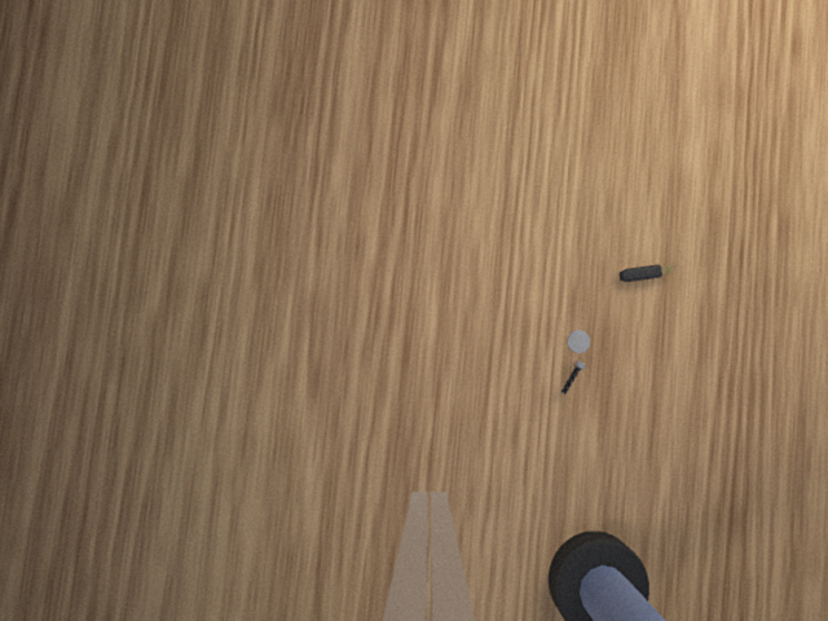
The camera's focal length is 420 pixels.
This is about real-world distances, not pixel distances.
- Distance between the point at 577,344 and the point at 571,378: 1.3 inches
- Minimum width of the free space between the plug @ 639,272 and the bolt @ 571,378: 3.6 inches
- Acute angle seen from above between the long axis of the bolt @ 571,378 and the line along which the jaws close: 58°
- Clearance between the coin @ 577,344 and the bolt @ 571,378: 0.3 inches
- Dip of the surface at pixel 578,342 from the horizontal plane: 0°
